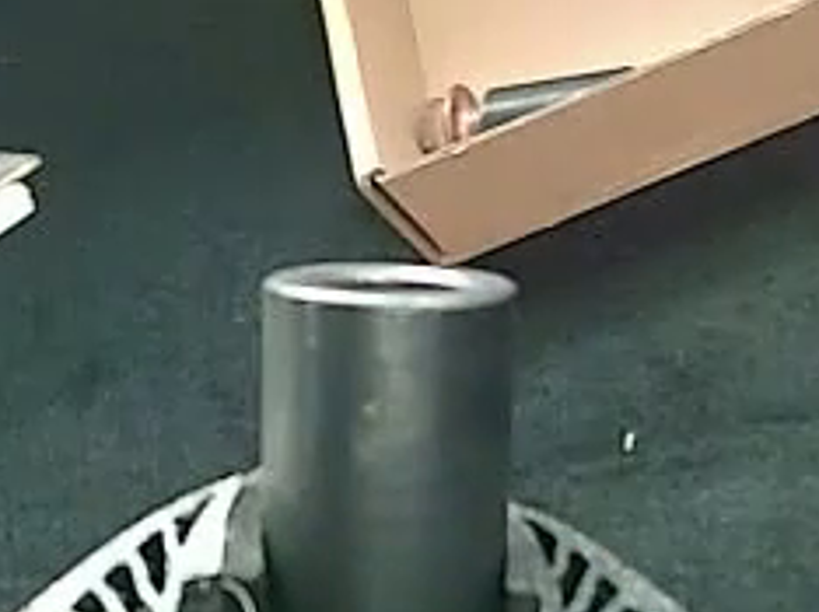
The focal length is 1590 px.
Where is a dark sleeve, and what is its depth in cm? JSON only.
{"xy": [390, 393], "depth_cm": 11.9}
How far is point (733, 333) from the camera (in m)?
0.333
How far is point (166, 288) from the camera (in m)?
0.410
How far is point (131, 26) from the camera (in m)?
0.458
